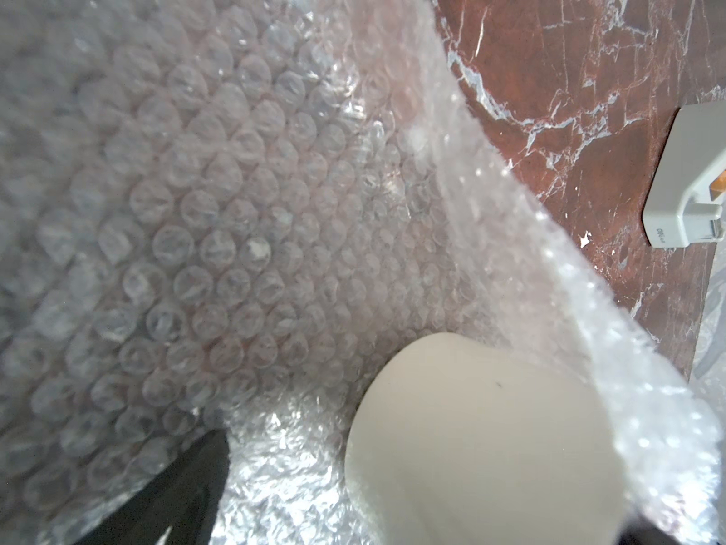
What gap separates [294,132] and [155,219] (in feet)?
0.151

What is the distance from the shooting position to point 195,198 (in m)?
0.086

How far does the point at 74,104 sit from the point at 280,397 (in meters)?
0.092

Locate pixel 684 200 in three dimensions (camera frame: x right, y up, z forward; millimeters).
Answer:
(260, 54, 237)

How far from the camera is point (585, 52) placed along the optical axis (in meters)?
0.177

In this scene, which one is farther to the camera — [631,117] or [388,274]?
[631,117]

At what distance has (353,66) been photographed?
4.10 inches

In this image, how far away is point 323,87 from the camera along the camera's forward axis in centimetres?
10.0

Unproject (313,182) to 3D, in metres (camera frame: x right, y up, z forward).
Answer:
(-0.017, 0.028, 0.103)

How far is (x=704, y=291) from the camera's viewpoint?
0.417 meters

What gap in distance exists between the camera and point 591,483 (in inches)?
2.62

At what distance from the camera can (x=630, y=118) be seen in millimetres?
221

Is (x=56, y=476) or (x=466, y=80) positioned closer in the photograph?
(x=56, y=476)

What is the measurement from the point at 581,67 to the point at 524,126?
0.067 meters

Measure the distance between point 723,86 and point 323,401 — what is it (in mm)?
537

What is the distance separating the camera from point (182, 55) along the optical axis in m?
0.080

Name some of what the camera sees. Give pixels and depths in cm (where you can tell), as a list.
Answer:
- tape dispenser (695, 178): 23.6 cm
- mug (481, 448)

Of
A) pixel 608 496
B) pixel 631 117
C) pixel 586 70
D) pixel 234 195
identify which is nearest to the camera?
pixel 608 496
